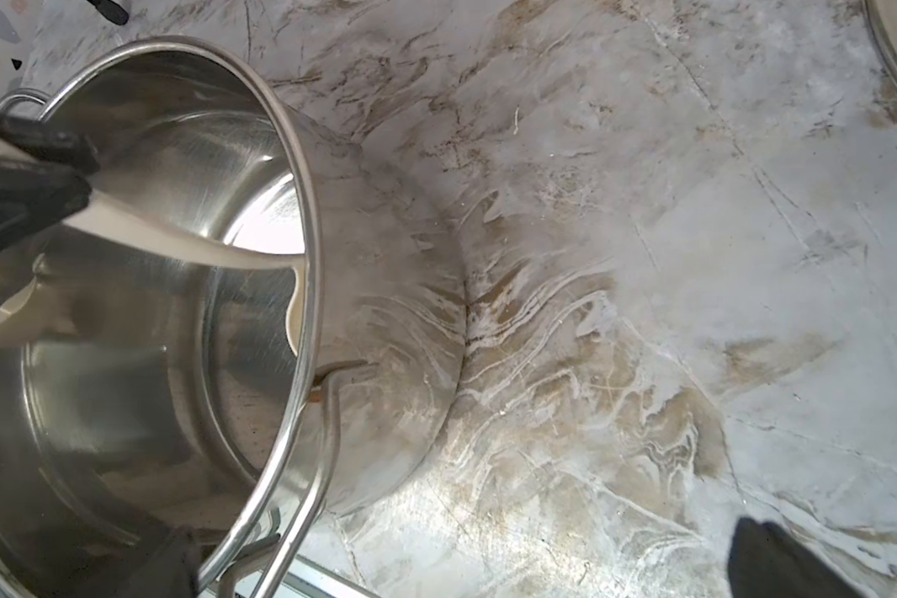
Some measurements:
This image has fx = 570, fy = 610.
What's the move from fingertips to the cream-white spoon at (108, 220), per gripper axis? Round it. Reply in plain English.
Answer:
Move 12cm to the left, 1cm up and 10cm forward.
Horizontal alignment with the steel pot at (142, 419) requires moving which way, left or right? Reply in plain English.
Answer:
From what I can see, left.
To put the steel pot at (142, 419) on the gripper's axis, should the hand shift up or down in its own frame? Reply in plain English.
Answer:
For pointing at the steel pot at (142, 419), the required vertical shift in the gripper's frame is down.
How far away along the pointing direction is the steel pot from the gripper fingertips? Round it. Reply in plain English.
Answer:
I'd say 24cm.
